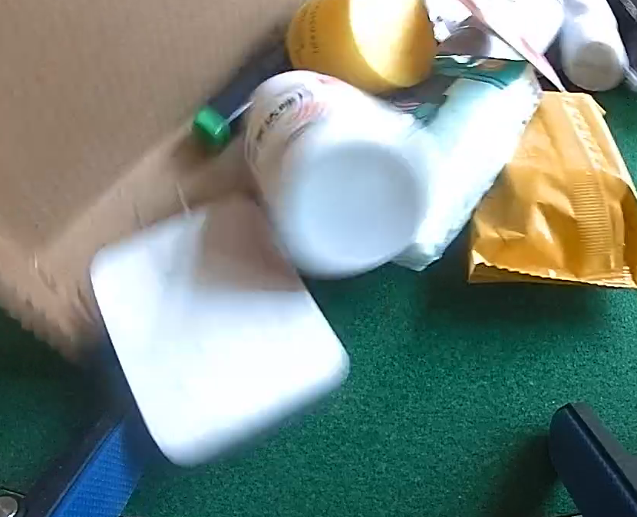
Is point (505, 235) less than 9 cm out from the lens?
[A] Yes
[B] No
B
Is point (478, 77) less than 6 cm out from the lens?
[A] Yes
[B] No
B
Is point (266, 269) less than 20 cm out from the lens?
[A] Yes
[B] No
A
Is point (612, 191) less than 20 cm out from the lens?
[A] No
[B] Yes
B
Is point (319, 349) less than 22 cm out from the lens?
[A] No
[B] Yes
B
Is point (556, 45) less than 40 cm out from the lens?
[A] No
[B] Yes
B
